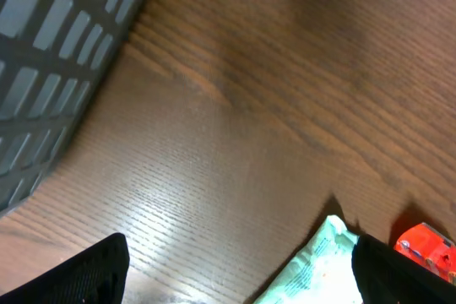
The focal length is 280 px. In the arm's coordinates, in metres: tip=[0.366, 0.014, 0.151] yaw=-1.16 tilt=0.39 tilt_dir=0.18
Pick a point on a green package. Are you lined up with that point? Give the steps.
Green package: at (316, 278)
Spot straight below the gripper: (220, 174)
Offset right in the picture ≈ 0.086 m
Offset up in the picture ≈ -0.092 m
Picture right, in the arm's axes = (cos(yaw), sin(yaw)) = (cos(-1.16), sin(-1.16)) = (0.399, -0.917)
Picture up, in the arm's axes = (-sin(yaw), cos(yaw)) = (0.917, 0.399)
Move = offset right × picture right + offset up × picture up = 0.086 × (0.399, -0.917) + (-0.092) × (0.917, 0.399) = (-0.050, -0.116) m
Target = tip + move = (0.366, 0.014) + (-0.050, -0.116) = (0.316, -0.102) m
Length of the move = √((-0.050)² + (-0.116)²) = 0.126 m
Lined up (within 0.02 m)? 0.126 ≥ 0.02, so no
